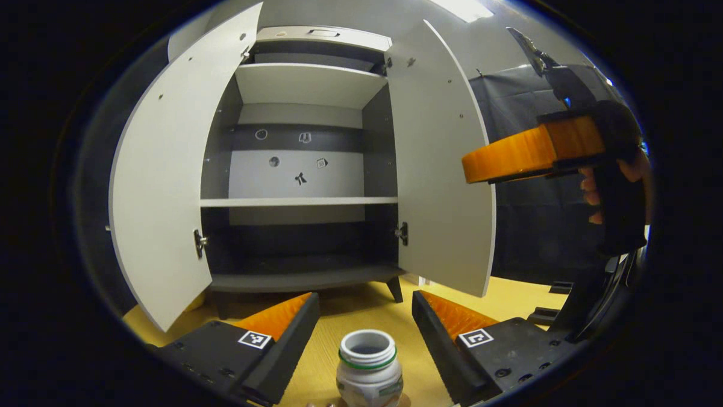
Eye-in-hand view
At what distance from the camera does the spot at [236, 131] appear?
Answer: About 21.6 inches.
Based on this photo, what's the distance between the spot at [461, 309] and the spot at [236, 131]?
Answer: About 31.1 inches.
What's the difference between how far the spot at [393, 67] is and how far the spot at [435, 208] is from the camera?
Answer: About 3.7 inches.
